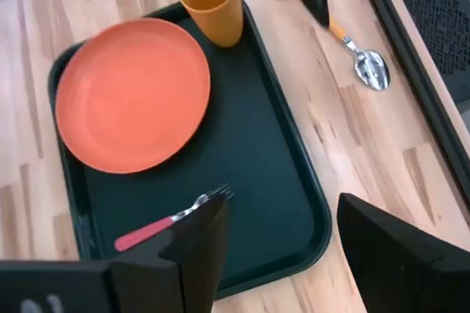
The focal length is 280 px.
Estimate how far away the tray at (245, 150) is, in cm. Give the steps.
Actual size ≈ 34.7 cm
Edge pixels: (70, 204), (291, 116)
Size in the image = √((291 − 70)² + (204 − 116)²) = 238 px
Distance from the camera = focal length × actual size / size in the image = 280 × 34.7 / 238 = 40.8 cm
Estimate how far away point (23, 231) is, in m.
0.432
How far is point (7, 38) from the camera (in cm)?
52.3
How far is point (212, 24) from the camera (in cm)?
39.3
